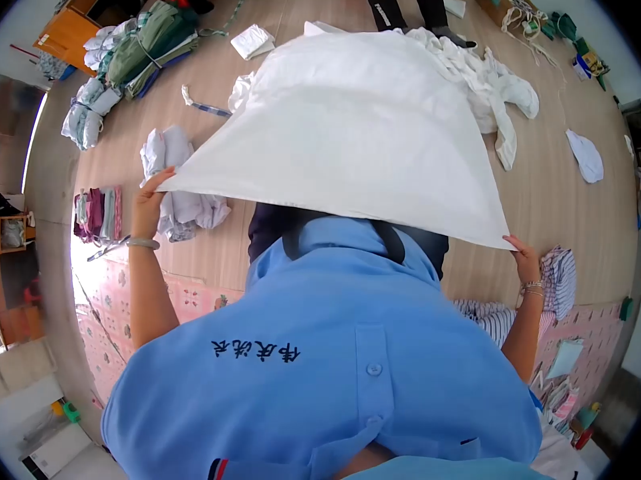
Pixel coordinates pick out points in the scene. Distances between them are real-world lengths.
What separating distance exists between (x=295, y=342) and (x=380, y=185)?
324mm

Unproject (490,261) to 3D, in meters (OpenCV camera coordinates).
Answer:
(0.692, 0.086, 0.818)

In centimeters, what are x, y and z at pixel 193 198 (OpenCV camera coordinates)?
(-41.8, -13.8, 72.8)

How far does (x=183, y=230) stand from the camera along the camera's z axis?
749mm

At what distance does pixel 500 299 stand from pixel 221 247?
1.182 metres

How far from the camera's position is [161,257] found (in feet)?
2.855

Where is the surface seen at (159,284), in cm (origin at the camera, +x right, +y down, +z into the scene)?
(-27.3, 7.7, 34.9)

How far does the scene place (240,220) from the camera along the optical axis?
851mm

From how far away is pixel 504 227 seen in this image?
46.2 centimetres

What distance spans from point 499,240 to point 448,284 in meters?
0.450

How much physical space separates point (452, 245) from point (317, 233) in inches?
26.51

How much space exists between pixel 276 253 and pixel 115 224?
99.2cm

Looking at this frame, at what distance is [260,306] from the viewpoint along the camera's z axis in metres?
0.198

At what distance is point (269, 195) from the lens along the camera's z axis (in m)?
0.381

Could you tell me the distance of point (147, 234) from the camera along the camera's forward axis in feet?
1.145

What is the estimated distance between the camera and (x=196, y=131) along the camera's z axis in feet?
2.583

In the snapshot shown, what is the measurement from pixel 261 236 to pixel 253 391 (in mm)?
374

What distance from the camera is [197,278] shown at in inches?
34.57
